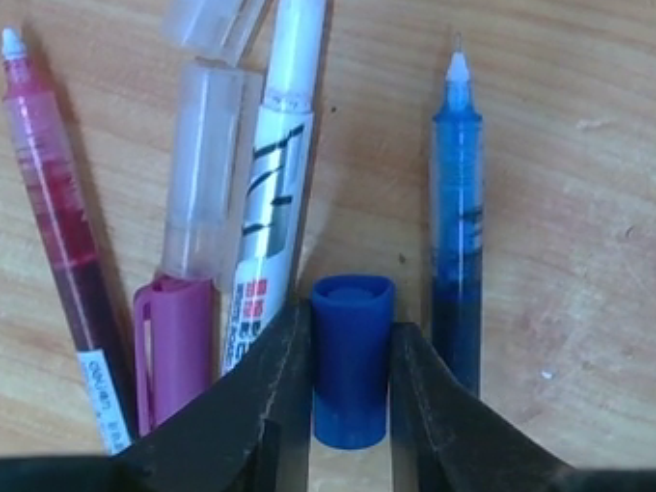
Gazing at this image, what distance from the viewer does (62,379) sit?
165mm

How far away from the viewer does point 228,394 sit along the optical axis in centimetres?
10.1

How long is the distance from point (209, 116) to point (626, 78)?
0.076 m

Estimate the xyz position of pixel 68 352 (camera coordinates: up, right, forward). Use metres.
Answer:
(-0.023, -0.055, 0.162)

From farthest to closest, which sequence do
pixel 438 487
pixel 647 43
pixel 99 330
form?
pixel 99 330, pixel 647 43, pixel 438 487

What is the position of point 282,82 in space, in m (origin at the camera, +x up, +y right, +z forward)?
(0.029, -0.008, 0.133)

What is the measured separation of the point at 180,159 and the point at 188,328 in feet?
0.109

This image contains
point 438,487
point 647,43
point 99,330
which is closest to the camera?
point 438,487

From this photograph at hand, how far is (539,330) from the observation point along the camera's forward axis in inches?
5.89

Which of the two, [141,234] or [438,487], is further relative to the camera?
[141,234]

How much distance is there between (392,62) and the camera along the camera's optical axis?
138mm

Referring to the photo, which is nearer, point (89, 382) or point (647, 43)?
point (647, 43)

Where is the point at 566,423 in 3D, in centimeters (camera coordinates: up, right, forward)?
(-3.7, 4.9, 15.5)

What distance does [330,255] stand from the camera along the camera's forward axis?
0.150 meters

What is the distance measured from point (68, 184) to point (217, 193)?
3.0 cm

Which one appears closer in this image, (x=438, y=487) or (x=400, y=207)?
(x=438, y=487)

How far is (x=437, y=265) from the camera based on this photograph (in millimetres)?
141

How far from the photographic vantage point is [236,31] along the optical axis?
135mm

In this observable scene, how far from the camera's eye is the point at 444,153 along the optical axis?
134mm

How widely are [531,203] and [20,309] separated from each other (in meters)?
0.107

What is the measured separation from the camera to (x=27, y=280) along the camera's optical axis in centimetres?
15.9

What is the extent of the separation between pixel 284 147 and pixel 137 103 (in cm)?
3.1

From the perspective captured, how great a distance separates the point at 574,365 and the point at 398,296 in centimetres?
3.8
